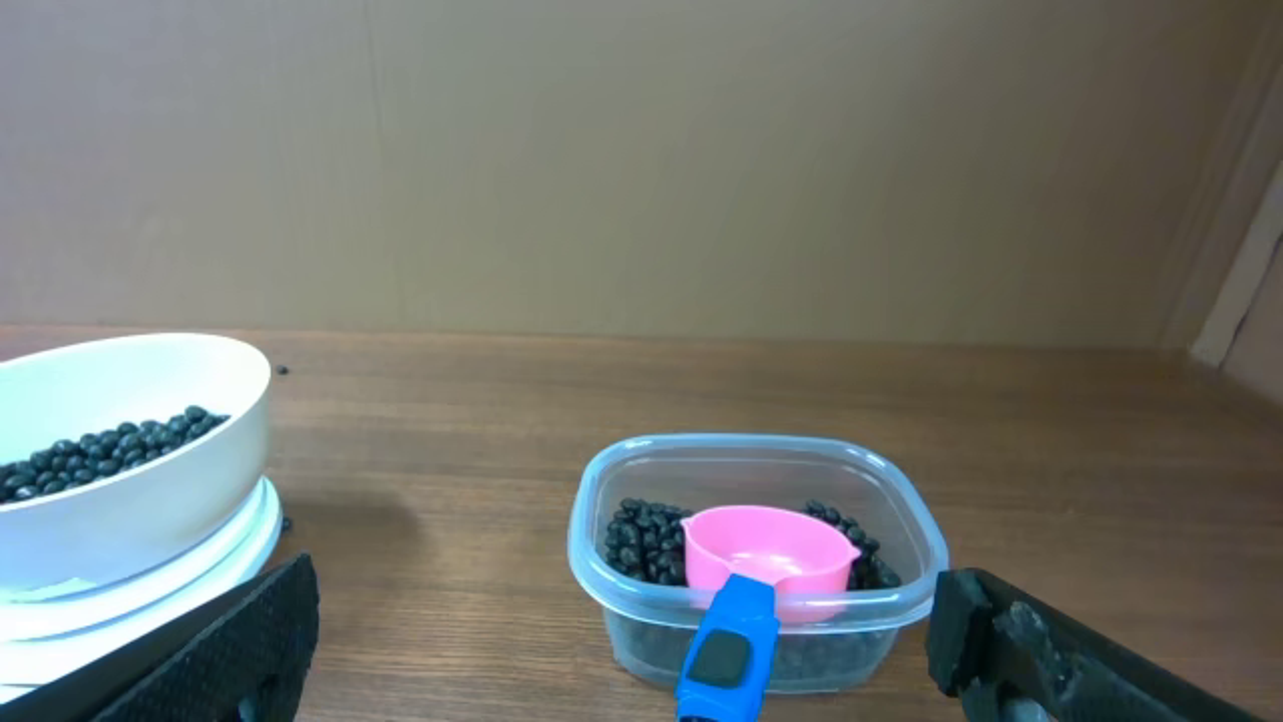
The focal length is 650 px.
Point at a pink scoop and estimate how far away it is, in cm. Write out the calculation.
Location: (772, 544)
Edge pixels: (687, 545), (859, 553)
Size in the image = √((859 − 687)² + (553 − 545)²) = 172 px
Actual size ≈ 7.4 cm
Distance = focal length × actual size / size in the image = 650 × 7.4 / 172 = 28.0 cm
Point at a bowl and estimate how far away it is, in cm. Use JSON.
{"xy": [87, 534], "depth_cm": 25.8}
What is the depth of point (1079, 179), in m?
0.567
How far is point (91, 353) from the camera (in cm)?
36.5
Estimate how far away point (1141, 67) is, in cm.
52.8
